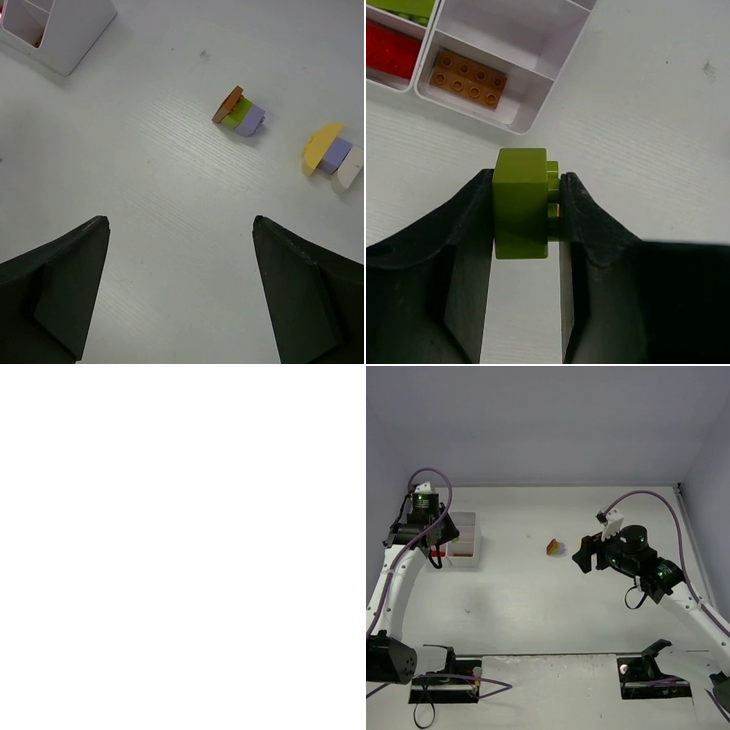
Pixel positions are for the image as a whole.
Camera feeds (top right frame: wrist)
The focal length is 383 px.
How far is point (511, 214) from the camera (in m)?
0.131
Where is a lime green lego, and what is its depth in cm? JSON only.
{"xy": [521, 206], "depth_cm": 13.0}
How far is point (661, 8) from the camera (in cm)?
39.0
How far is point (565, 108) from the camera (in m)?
0.377
